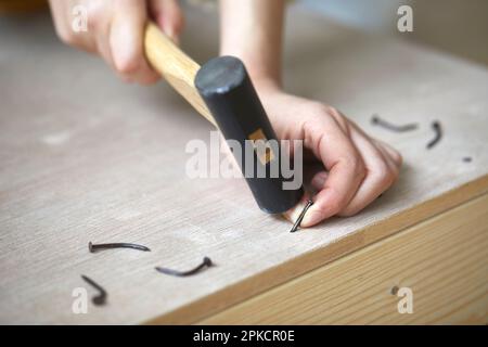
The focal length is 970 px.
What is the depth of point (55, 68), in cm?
83.8
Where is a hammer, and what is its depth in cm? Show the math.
Pixel: (227, 112)
Edges: (151, 23), (296, 203)
Span in pixels = √((296 - 151)² + (203 - 23)²) = 231 px
Physical span ≈ 13.0 cm
Depth = focal length × physical span / span in pixels = 970 × 13.0 / 231 = 54.6 cm
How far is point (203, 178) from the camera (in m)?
0.641
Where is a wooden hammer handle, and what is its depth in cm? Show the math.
Pixel: (175, 67)
Edges: (145, 27), (215, 125)
Span in pixels = √((215 - 145)² + (125 - 27)²) = 120 px
Physical span ≈ 7.8 cm
Depth = focal length × physical span / span in pixels = 970 × 7.8 / 120 = 63.0 cm
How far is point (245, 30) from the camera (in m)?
0.702
